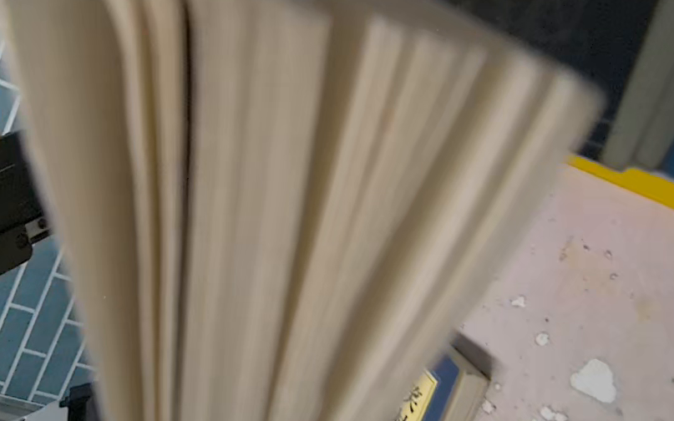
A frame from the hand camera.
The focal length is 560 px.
which nearer point <669, 27> vs point <573, 220> ... point <669, 27>
farther of point <655, 22> and point <530, 292> ... point <530, 292>
3D dist point <573, 220> to point <530, 292> ... 4 cm
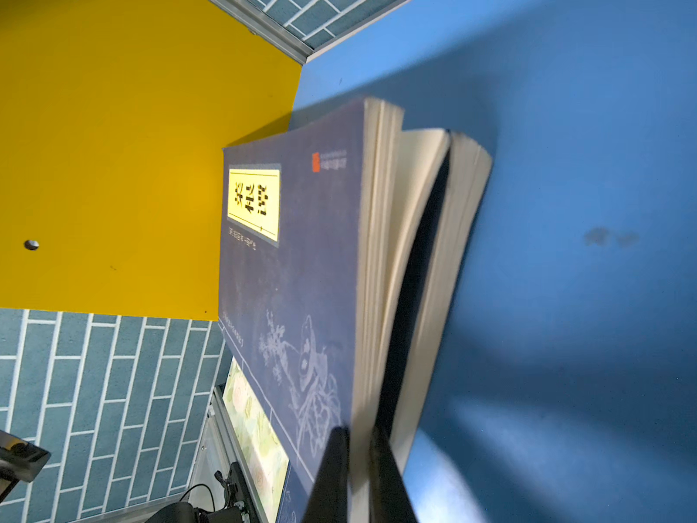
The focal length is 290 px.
which nearer point <196, 158> vs point <588, 49> ... point <588, 49>
farther of point <174, 454> and point <512, 326> ... point <174, 454>
3D dist point <565, 252> to point <588, 49> ... 5 cm
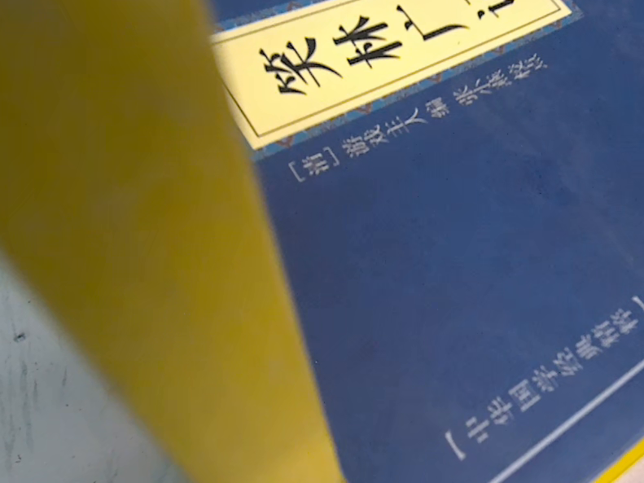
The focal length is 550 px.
which nearer point <267, 153> vs point <518, 404> ... point <518, 404>
3D dist point <610, 392> to point <390, 173> ... 6 cm
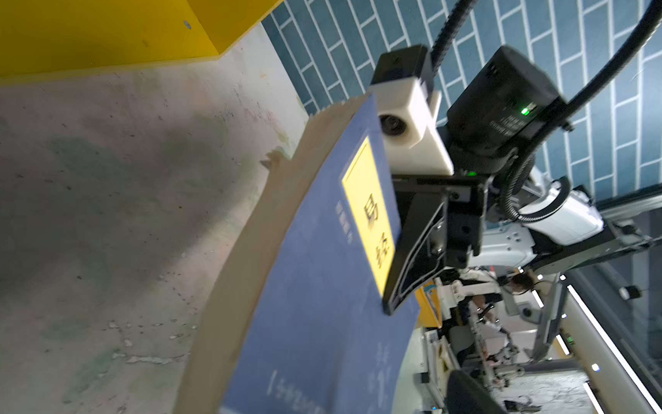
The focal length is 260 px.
which nearer point <95, 73> vs point <350, 4> ... point <95, 73>
3D dist point <372, 6> to point <350, 4> ... 5 cm
